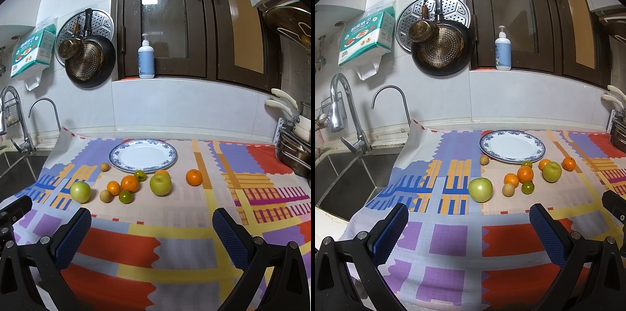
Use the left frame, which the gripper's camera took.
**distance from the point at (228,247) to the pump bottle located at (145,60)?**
565 mm

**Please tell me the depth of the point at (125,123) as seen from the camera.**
584 mm

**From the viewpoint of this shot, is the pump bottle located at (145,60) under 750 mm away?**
yes

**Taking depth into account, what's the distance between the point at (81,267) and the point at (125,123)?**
521 mm

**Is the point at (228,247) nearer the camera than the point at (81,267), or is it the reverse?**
the point at (228,247)

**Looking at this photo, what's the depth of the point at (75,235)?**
74 mm

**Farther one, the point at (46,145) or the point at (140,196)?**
the point at (46,145)

